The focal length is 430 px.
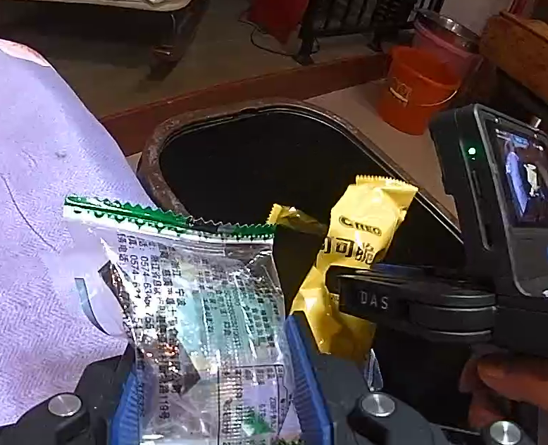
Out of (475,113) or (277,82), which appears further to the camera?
(277,82)

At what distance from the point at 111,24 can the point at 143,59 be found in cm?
26.3

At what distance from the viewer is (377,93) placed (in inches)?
70.44

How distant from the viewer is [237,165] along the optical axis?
388 mm

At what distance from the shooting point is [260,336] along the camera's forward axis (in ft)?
0.378

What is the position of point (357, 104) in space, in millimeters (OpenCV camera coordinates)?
(339, -466, 1664)

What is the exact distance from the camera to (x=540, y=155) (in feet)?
0.600

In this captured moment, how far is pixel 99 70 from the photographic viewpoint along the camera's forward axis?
1.122 meters

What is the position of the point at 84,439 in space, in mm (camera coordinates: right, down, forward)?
(-34, 41, 67)

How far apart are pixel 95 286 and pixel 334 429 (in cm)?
12.5

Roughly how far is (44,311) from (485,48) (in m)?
1.604

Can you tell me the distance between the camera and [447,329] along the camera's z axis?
0.141 metres

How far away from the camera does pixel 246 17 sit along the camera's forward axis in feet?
5.430

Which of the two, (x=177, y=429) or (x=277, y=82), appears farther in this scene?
(x=277, y=82)

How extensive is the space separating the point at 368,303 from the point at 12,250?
155mm

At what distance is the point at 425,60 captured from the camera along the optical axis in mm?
1599

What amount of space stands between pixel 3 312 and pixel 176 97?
1074 mm

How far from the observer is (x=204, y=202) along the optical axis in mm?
387

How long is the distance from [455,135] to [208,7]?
5.732ft

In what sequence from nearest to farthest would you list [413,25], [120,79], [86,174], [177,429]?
[177,429] → [86,174] → [120,79] → [413,25]

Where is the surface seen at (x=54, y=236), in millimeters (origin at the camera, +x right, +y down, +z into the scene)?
(-99, 7, 179)

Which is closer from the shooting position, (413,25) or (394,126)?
(394,126)

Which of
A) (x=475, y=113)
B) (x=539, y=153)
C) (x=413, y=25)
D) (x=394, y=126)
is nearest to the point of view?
(x=475, y=113)
